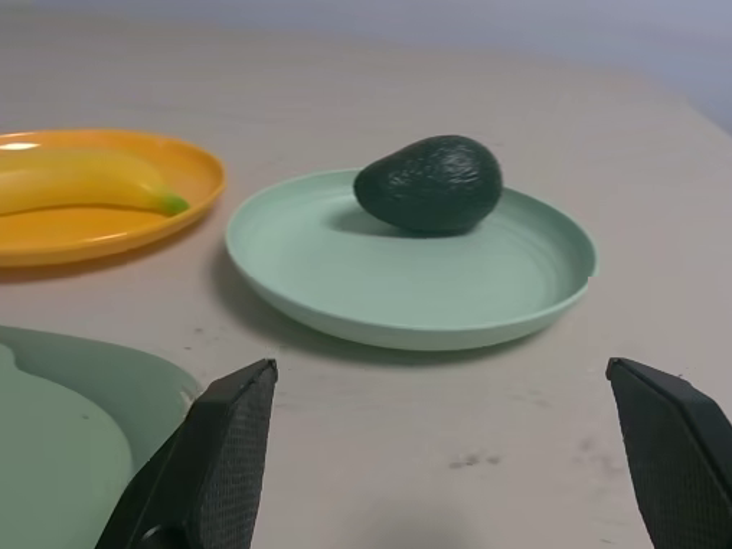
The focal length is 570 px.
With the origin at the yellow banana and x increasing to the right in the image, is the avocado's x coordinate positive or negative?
Positive.

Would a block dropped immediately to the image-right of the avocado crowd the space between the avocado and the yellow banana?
No.

